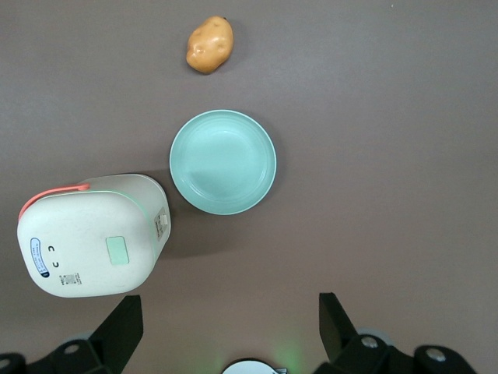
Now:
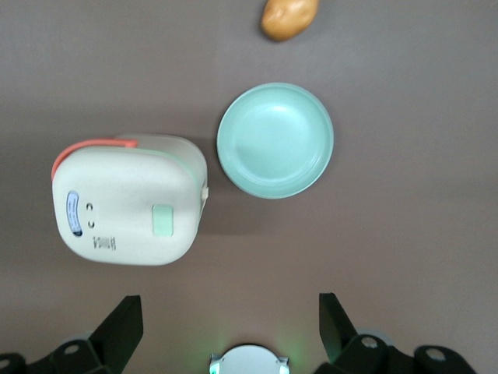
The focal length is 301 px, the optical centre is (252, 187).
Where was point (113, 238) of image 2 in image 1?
[77, 273]
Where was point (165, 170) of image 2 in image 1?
[111, 205]
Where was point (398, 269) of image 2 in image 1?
[371, 262]
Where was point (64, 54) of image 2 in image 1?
[25, 118]
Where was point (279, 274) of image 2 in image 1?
[258, 285]
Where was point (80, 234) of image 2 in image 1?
[47, 274]
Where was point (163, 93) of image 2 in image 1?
[116, 136]
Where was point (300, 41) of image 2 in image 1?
[228, 69]
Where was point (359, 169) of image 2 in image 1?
[309, 173]
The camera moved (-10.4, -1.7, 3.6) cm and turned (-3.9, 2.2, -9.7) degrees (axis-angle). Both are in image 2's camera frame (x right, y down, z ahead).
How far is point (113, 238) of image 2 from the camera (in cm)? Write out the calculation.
In image 1: (77, 273)
Lens distortion: small
Without the rotation = (77, 273) rotated by (3.9, -2.2, 9.7) degrees = (53, 221)
Shift in x = 53 - 113 = -60 px
Pixels from centre = 53 - 252 = -199 px
Depth = (focal length · move right - pixels from centre · move ahead) / shift = (301 · (-10.4) - (-199) · 3.6) / (-60) = (-3130.4 - (-716.4)) / (-60) = -2414 / (-60) = 40.2 cm
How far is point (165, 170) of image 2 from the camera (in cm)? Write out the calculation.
In image 1: (111, 205)
Lens distortion: small
Without the rotation = (111, 205) rotated by (3.9, -2.2, 9.7) degrees = (97, 159)
Shift in x = 97 - 165 = -68 px
Pixels from centre = 97 - 252 = -155 px
Depth = (focal length · move right - pixels from centre · move ahead) / shift = (301 · (-10.4) - (-155) · 3.6) / (-68) = (-3130.4 - (-558)) / (-68) = -2572.4 / (-68) = 37.8 cm
